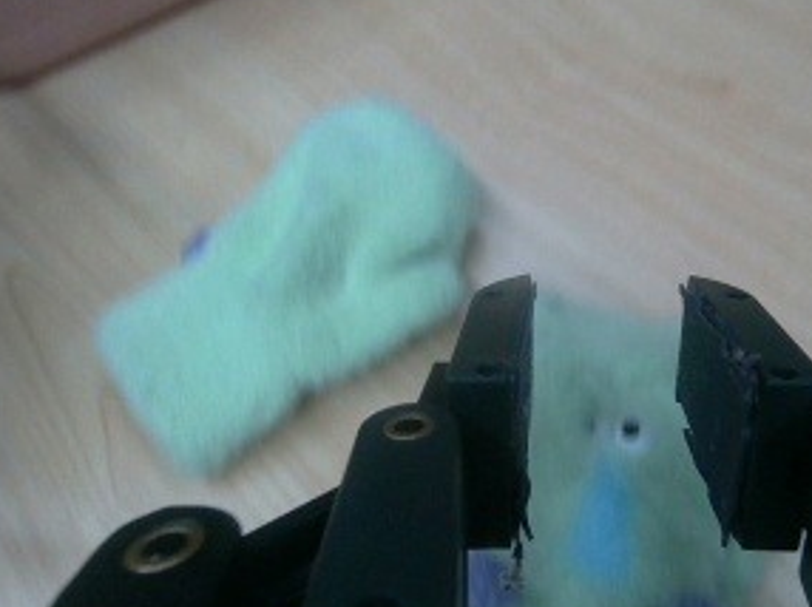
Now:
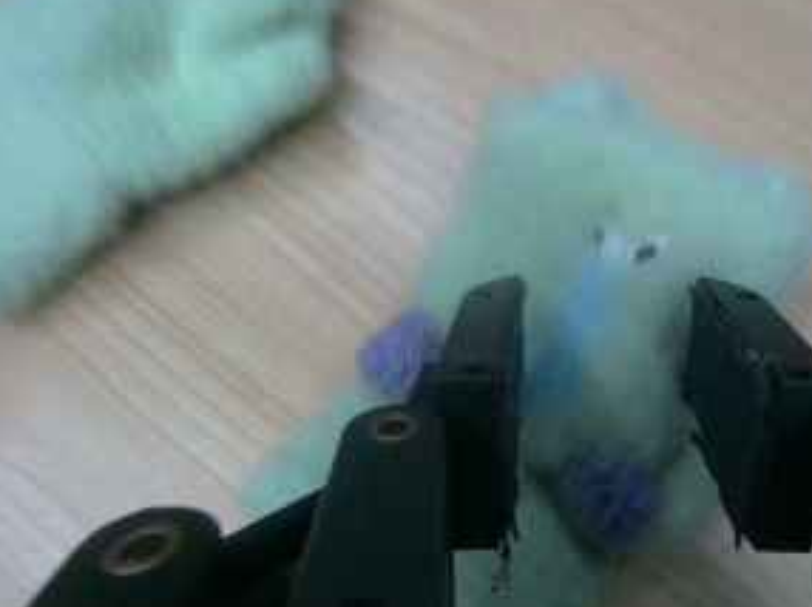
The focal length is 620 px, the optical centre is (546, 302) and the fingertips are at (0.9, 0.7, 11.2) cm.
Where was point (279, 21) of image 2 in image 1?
[428, 249]
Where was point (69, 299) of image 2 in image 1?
[251, 466]
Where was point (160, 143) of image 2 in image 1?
[332, 348]
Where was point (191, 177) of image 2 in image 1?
[351, 372]
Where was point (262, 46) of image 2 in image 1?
[413, 270]
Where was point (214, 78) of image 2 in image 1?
[374, 294]
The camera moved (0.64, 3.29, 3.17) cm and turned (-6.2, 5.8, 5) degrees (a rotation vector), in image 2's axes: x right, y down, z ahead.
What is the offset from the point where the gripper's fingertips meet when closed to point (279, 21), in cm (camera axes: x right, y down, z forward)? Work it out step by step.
Same point in image 1: (428, 249)
Lens distortion: small
Corrected for the turn = (428, 249) rotated by (6.2, -5.8, -5) degrees = (352, 192)
Disparity in y = 192 - 21 = 171 px
Pixels from centre = 192 - 302 = -110 px
Depth = (focal length * move down - pixels from centre * move ahead) / disparity = (620 * 3.29 - (-110) * 3.17) / 171 = (2039.8 - (-348.7)) / 171 = 2388.5 / 171 = 14.0 cm
Right of the camera = (x - centre x) * depth / focal length = (279 - 546) * 14.0 / 620 = -6.0 cm
Down from the camera = (y - centre y) * depth / focal length = (21 - 302) * 14.0 / 620 = -6.3 cm
From the fingertips = (right, down, depth) - fingertips = (-6.0, -6.3, 14.0) - (0.9, 0.7, 11.2) = (-6.9, -7.0, 2.8) cm
Would closing now pinch that exact spot? no
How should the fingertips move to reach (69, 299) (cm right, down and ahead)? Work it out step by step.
Same point in image 1: (251, 466)
Lens distortion: small
Corrected for the turn = (251, 466) rotated by (6.2, -5.8, -5) degrees = (192, 431)
Disparity in y = 431 - 299 = 132 px
Pixels from centre = 431 - 302 = 129 px
Depth = (focal length * move down - pixels from centre * move ahead) / disparity = (620 * 3.29 - 129 * 3.17) / 132 = (2039.8 - 408.93) / 132 = 1630.87 / 132 = 12.4 cm
Right of the camera = (x - centre x) * depth / focal length = (69 - 546) * 12.4 / 620 = -9.5 cm
Down from the camera = (y - centre y) * depth / focal length = (299 - 302) * 12.4 / 620 = -0.1 cm
From the fingertips = (right, down, depth) - fingertips = (-9.5, -0.1, 12.4) - (0.9, 0.7, 11.2) = (-10.4, -0.8, 1.2) cm
Would closing now pinch that exact spot? no
